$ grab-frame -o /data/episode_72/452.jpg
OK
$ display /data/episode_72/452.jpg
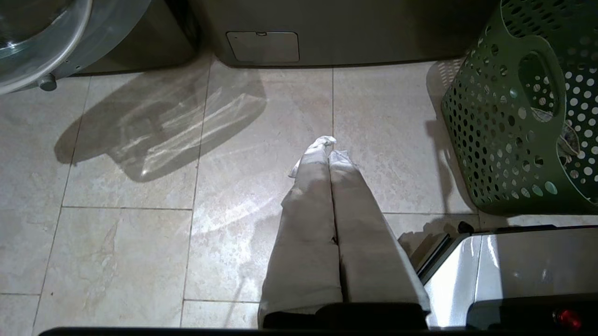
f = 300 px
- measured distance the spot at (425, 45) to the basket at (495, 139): 30.6 centimetres.
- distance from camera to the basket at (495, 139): 54.5 centimetres.
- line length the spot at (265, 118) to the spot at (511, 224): 63.2 centimetres.
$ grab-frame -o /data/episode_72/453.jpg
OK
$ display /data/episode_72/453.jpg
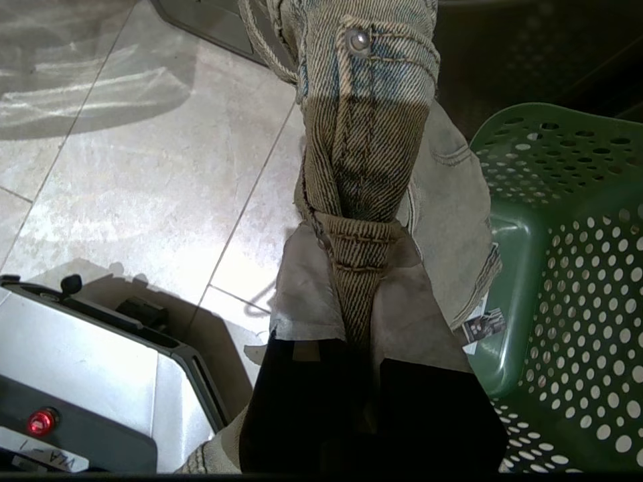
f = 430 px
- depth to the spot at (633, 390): 47.6 centimetres.
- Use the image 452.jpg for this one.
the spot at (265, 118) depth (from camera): 78.2 centimetres.
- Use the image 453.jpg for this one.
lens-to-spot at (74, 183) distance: 72.5 centimetres.
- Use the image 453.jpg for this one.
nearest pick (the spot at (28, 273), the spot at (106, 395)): The spot at (106, 395).
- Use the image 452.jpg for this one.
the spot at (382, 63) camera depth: 78.5 centimetres.
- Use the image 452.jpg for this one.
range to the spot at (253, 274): 68.8 centimetres.
